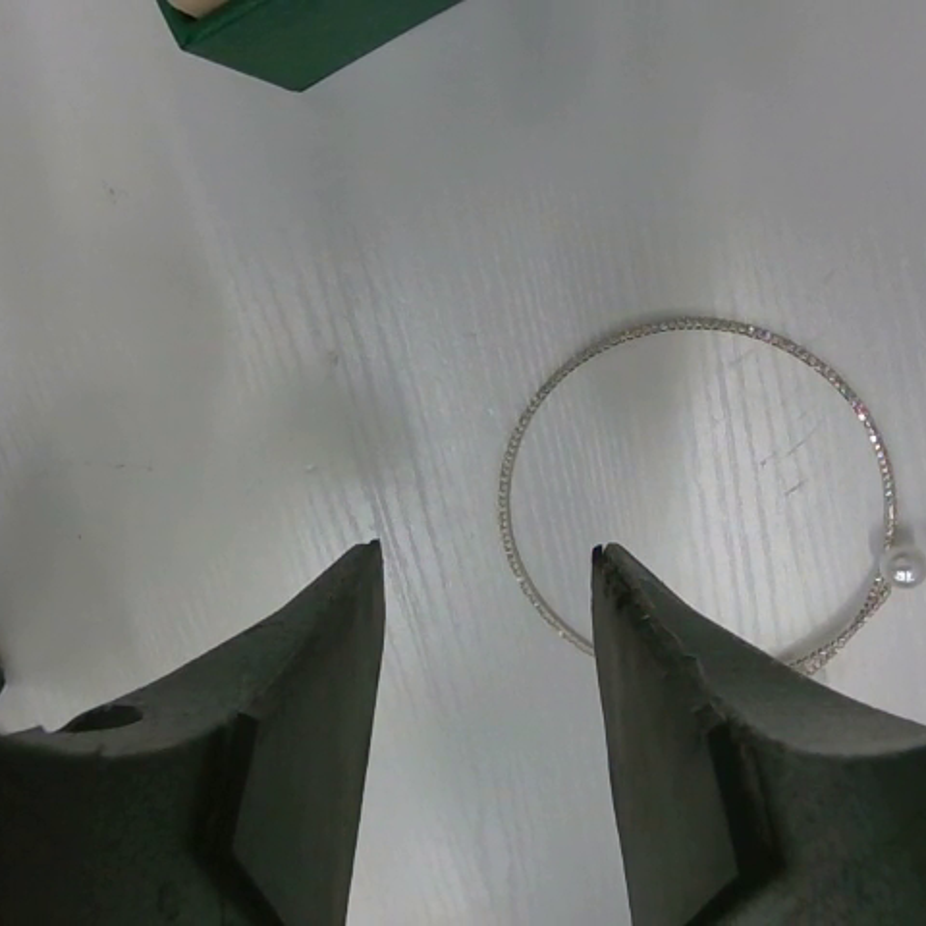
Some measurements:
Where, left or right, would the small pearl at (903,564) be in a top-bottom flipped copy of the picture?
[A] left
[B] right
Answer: [B]
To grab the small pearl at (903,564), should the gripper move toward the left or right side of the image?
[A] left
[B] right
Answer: [B]
